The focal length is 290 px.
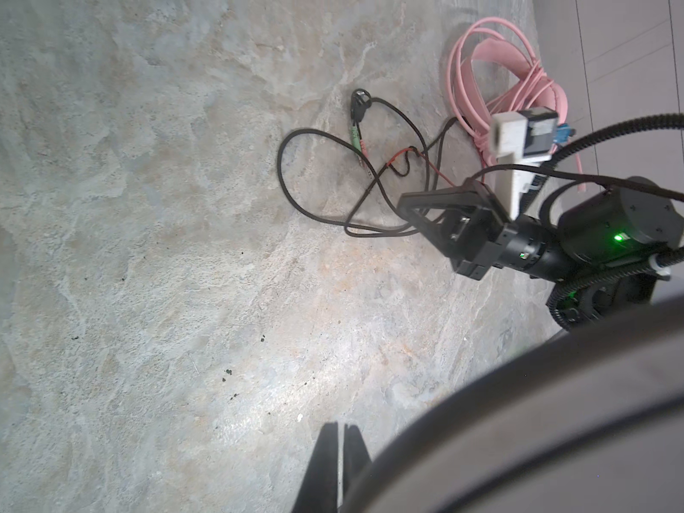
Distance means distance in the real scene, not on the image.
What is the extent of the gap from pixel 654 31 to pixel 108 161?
884 mm

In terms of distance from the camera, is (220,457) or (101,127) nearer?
(101,127)

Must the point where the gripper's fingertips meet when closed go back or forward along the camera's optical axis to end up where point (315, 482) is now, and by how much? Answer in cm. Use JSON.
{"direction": "back", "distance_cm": 2.6}

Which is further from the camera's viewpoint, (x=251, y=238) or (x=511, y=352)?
(x=511, y=352)

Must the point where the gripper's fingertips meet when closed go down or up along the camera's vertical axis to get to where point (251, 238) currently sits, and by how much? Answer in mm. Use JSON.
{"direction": "up", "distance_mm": 73}

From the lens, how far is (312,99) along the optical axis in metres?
0.369

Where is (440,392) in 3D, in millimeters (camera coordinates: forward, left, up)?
(453, -158, -206)

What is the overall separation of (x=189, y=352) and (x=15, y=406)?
130 millimetres

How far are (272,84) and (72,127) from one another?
0.197 metres

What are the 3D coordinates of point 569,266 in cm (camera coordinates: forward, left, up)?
(31.2, -24.5, -1.1)

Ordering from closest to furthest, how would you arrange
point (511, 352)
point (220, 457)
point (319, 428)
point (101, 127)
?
point (101, 127) < point (220, 457) < point (319, 428) < point (511, 352)

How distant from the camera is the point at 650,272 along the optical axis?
25.1 cm

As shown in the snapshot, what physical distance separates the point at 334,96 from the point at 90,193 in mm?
288

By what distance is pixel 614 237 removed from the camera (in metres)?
0.251

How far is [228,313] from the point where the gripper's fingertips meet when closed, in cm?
24.7

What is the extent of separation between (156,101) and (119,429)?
0.963 ft

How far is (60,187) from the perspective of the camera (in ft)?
0.810

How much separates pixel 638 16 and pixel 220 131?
2.557 ft

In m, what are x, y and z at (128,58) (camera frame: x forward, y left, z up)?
(0.278, 0.201, 0.174)

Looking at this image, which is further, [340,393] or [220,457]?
[340,393]

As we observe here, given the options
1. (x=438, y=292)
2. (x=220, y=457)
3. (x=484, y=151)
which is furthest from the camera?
(x=484, y=151)

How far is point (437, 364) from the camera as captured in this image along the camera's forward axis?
1.483ft

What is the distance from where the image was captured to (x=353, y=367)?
1.238 feet

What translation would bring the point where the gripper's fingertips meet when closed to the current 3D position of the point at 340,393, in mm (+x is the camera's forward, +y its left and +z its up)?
(275, -1, -112)

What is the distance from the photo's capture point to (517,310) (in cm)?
56.4

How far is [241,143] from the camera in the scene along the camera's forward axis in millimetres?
324

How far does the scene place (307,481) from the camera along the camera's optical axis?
6.6cm
